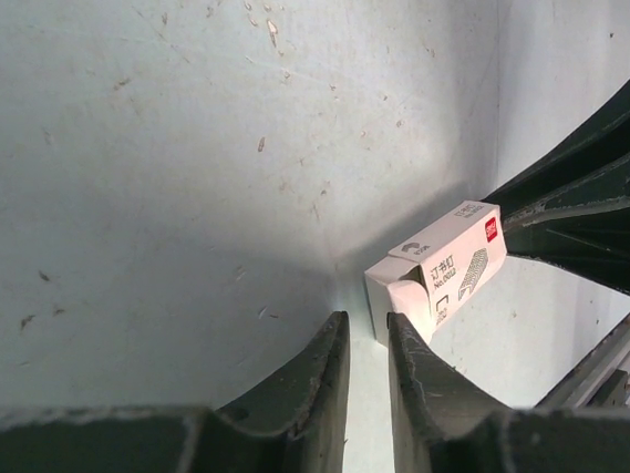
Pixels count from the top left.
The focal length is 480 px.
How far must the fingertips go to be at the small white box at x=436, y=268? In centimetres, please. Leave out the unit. 3.2
